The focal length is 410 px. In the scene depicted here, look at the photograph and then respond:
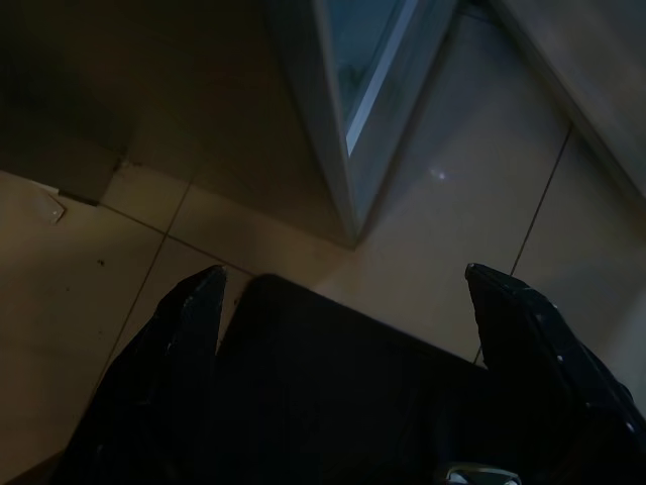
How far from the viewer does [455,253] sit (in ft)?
2.25

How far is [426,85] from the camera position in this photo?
2.399 ft

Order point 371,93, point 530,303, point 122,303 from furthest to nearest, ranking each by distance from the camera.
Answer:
point 122,303 → point 371,93 → point 530,303

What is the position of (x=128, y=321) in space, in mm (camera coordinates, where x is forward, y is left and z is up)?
(766, 369, -149)

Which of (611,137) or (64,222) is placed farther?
(64,222)

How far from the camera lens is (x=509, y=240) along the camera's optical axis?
681 millimetres

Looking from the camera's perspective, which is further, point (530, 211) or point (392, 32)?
point (530, 211)

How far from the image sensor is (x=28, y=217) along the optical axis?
2.719 feet

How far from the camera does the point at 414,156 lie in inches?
28.31

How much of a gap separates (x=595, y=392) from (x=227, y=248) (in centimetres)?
71.9

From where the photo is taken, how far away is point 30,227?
825 millimetres

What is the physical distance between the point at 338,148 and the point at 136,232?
0.61 metres

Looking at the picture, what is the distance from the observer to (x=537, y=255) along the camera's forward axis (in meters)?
0.67

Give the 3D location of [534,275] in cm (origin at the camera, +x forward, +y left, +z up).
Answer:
(67.0, -35.5, -5.3)

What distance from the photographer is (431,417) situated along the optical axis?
0.65 meters

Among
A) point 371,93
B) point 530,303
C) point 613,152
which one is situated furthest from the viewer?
point 613,152

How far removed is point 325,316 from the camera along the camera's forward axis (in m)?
0.70

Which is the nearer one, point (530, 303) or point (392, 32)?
point (530, 303)

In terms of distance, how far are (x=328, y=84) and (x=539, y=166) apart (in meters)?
0.60

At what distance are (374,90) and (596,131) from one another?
0.46 m

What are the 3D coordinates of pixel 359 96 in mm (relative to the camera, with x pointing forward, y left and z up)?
(424, -40, 154)

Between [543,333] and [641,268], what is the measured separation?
0.74 meters

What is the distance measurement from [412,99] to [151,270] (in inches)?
22.30
